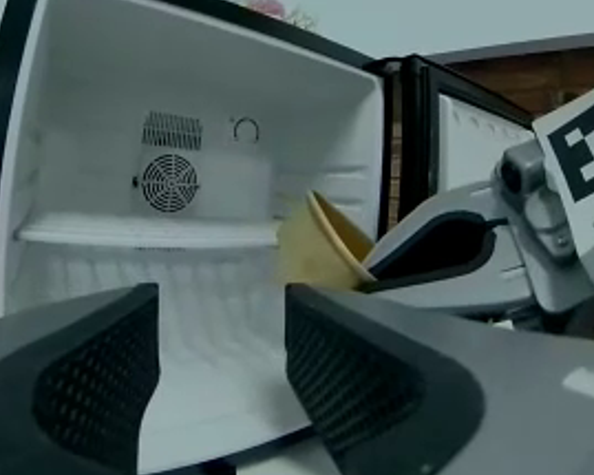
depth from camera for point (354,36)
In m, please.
Around 0.82 m.

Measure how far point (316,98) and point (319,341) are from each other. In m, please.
Around 0.38 m.

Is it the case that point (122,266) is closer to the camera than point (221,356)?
Yes.

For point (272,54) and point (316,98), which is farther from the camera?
Point (316,98).

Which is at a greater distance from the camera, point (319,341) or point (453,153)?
Point (453,153).

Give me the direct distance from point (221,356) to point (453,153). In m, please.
Around 0.42 m.

